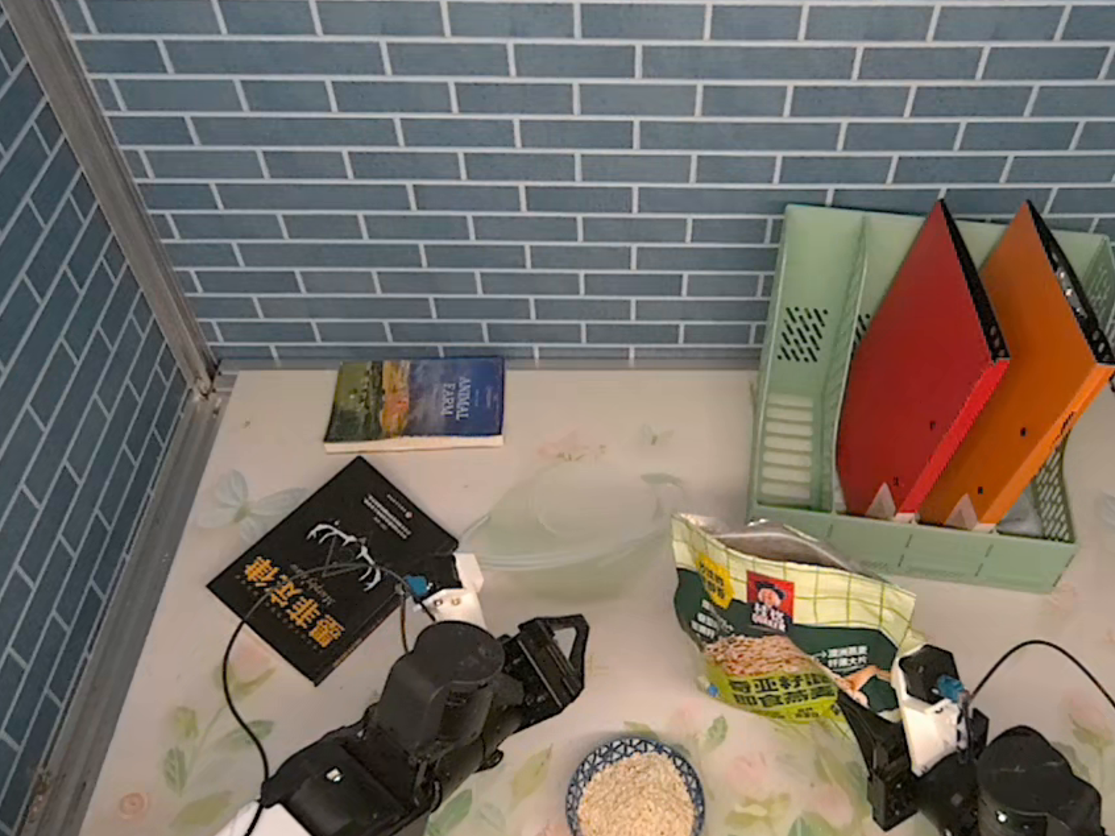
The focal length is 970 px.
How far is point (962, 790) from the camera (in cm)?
68.6
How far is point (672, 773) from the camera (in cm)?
84.9
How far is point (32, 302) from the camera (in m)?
0.93
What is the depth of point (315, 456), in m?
1.14
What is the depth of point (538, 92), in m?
0.98
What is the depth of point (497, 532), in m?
1.08
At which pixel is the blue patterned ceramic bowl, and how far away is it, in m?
(635, 807), 0.810 m
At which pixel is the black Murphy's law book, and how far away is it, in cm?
(318, 583), 98.7 cm
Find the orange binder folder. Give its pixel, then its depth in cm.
(1047, 328), 87.8 cm
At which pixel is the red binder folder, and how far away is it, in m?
(937, 334), 0.829 m
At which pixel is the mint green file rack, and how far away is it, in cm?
(830, 261), 104.1 cm
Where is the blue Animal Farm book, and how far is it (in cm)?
(376, 402), 118.0 cm
